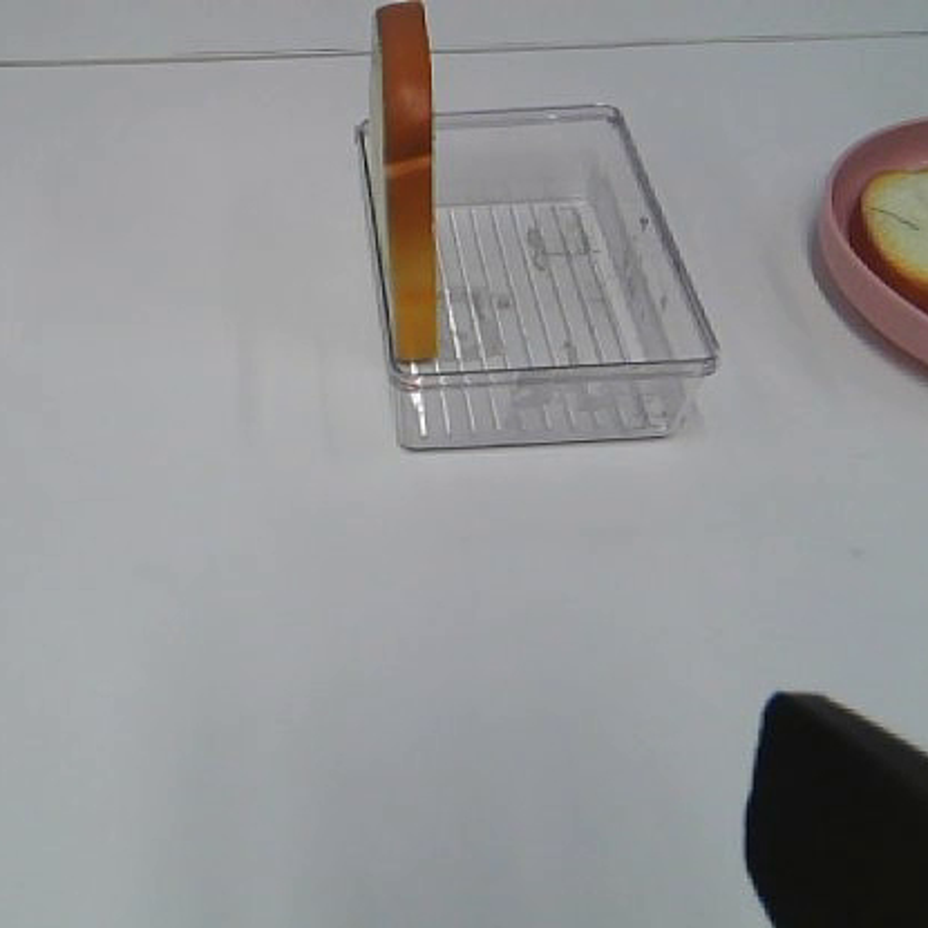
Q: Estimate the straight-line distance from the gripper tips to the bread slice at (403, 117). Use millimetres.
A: 363 mm
